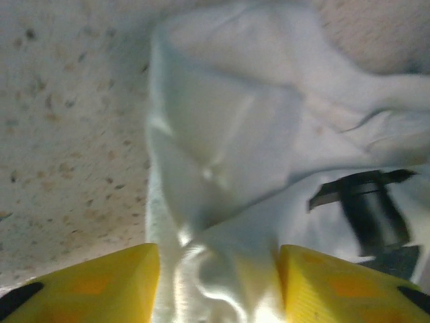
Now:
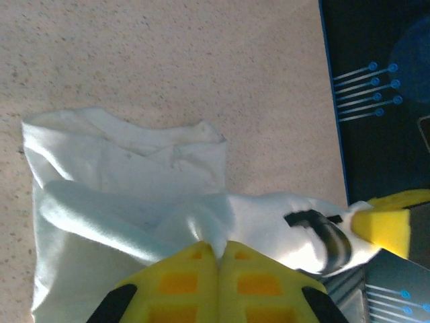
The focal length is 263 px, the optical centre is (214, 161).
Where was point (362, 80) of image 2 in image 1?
out of view
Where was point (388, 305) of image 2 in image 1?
out of view
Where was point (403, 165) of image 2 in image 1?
out of view
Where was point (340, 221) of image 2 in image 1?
moved
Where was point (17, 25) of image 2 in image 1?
[92, 211]
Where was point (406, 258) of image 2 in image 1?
out of view
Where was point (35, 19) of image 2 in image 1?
[134, 183]
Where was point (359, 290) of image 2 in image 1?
out of view
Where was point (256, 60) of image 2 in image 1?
out of view
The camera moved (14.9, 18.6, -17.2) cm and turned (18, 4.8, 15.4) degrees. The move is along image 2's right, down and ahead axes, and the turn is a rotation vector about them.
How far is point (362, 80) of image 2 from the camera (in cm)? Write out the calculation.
Same point in image 1: out of view, so can't triangulate
Depth ≈ 62.8 cm
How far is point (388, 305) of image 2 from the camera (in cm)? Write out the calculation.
Same point in image 1: out of view, so can't triangulate
Depth ≈ 61.6 cm
